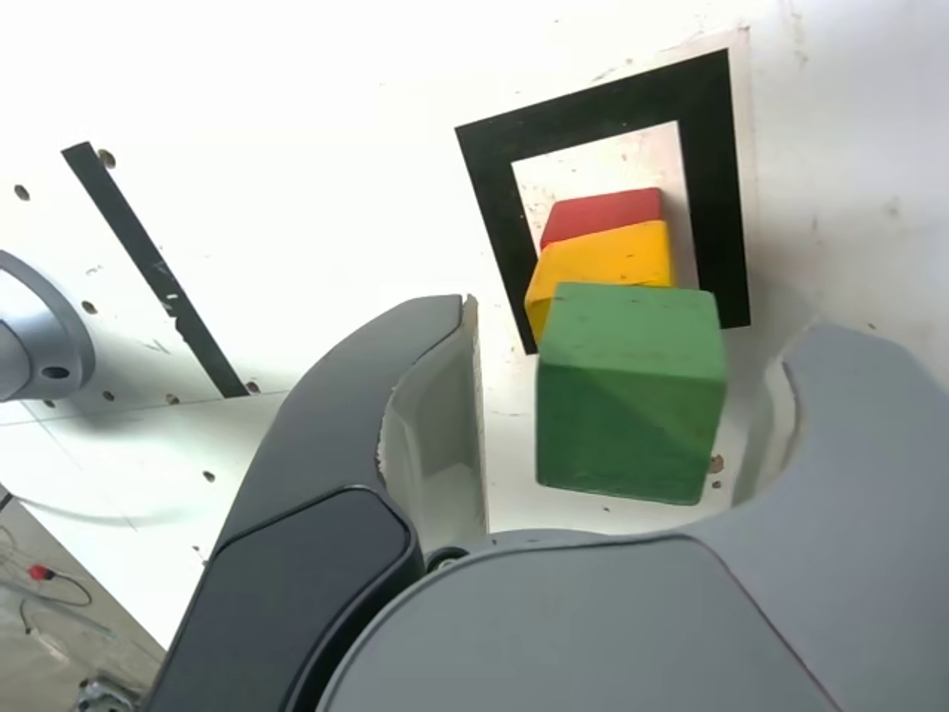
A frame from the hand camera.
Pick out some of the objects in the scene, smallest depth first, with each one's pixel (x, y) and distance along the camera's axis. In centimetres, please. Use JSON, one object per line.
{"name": "yellow cube", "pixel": [636, 254], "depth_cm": 17.1}
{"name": "red cube", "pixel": [567, 220], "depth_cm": 20.9}

